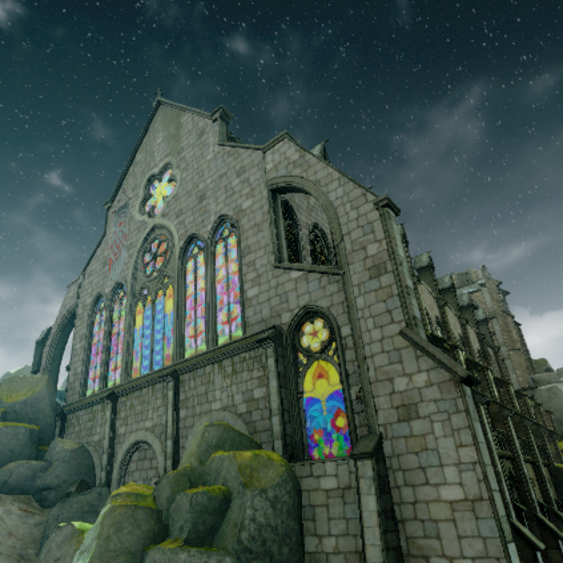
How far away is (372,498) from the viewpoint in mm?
11223

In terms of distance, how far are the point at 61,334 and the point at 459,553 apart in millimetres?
26787

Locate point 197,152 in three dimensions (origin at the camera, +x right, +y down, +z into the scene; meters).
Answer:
(-4.91, -7.38, 24.60)

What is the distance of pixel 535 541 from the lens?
19186mm

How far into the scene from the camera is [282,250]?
18.3 meters

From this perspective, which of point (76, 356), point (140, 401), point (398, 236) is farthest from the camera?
point (76, 356)

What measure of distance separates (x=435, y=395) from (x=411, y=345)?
161cm

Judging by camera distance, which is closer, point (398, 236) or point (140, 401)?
point (398, 236)

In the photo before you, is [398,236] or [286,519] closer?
[286,519]

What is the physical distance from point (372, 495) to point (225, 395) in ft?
23.6

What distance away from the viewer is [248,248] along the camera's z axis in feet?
62.8

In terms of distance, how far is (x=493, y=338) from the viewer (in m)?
54.7

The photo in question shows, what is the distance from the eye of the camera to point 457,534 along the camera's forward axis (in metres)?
10.6

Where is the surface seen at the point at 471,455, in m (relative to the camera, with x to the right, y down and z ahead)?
(4.78, 4.44, 11.02)

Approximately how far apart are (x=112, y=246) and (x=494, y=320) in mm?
46845

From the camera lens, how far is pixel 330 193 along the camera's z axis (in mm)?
17028

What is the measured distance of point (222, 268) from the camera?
120ft

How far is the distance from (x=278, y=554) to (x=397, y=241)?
10055mm

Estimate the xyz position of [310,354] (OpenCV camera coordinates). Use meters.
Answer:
(0.99, 2.64, 15.26)

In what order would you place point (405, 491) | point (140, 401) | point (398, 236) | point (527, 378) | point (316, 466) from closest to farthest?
point (405, 491) < point (316, 466) < point (398, 236) < point (140, 401) < point (527, 378)

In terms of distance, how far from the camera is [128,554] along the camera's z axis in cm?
1127

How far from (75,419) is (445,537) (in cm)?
2013

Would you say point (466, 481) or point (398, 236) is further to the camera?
point (398, 236)
